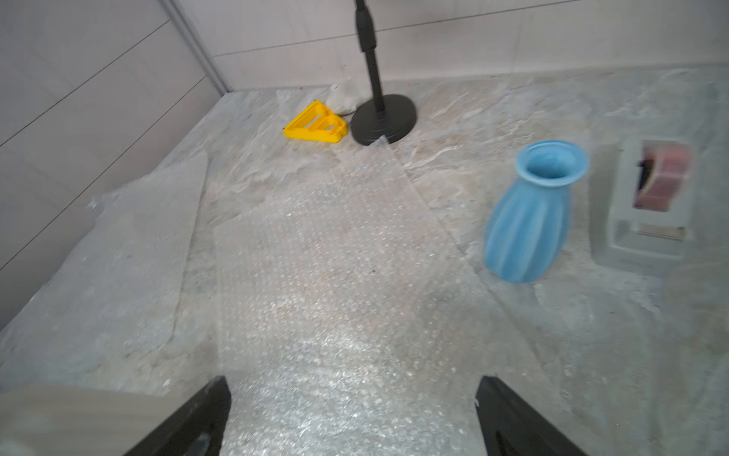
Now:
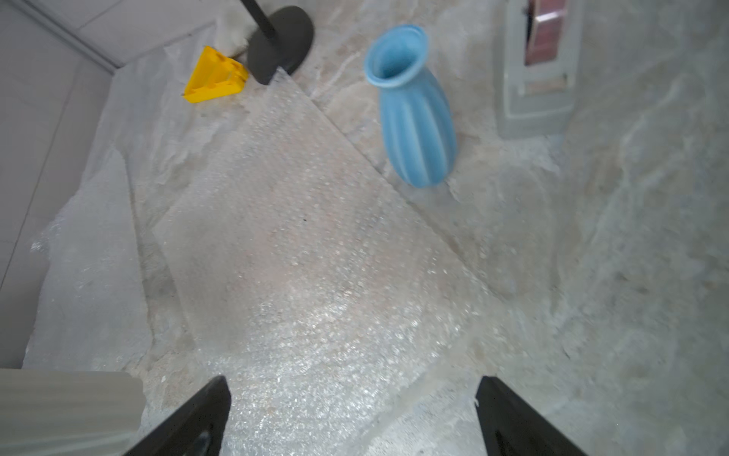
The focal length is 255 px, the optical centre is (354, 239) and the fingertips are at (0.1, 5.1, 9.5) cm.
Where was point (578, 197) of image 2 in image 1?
[682, 347]
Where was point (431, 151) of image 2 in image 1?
[541, 251]
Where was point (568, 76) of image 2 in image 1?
[686, 230]
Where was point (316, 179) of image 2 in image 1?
[393, 237]
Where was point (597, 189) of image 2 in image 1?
[704, 346]
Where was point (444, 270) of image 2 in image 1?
[524, 374]
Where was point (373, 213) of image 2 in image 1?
[449, 288]
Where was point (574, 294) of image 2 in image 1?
[679, 454]
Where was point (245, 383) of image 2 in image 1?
[260, 422]
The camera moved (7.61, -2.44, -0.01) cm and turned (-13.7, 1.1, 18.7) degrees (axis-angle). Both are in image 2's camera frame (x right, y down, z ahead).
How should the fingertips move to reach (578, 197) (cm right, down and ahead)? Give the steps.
Match in image 1: (682, 347)
Lens distortion: small
Without the rotation = (682, 347) rotated by (13.7, -1.1, -18.7) degrees = (670, 178)
Shift in x = 670 − 578 = 92 px
Pixels from centre = 670 − 354 = 316 px
Depth = (focal length × move right − pixels from centre × move ahead) / shift = (255 × 7.61 − 316 × (-0.01)) / 92 = (1940.55 − (-3.16)) / 92 = 1943.71 / 92 = 21.1 cm
Right of the camera ≈ 18.7 cm
Down from the camera ≈ -3.3 cm
From the fingertips = (right, down, depth) − fingertips = (18.7, -3.3, 21.1) − (0.1, 5.1, 9.5) = (18.6, -8.4, 11.6) cm
Is that point where the fingertips would close? no
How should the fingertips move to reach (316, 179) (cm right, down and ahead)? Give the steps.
Match in image 1: (393, 237)
Lens distortion: small
Without the rotation = (393, 237) rotated by (13.7, -1.1, -18.7) degrees = (376, 164)
Shift in x = 376 − 316 = 60 px
Pixels from centre = 376 − 354 = 22 px
Depth = (focal length × move right − pixels from centre × move ahead) / shift = (255 × 7.61 − 22 × (-0.01)) / 60 = (1940.55 − (-0.22)) / 60 = 1940.77 / 60 = 32.3 cm
Right of the camera ≈ -4.8 cm
Down from the camera ≈ -7.1 cm
From the fingertips = (right, down, depth) − fingertips = (-4.8, -7.1, 32.3) − (0.1, 5.1, 9.5) = (-4.9, -12.2, 22.8) cm
Is that point where the fingertips would close? no
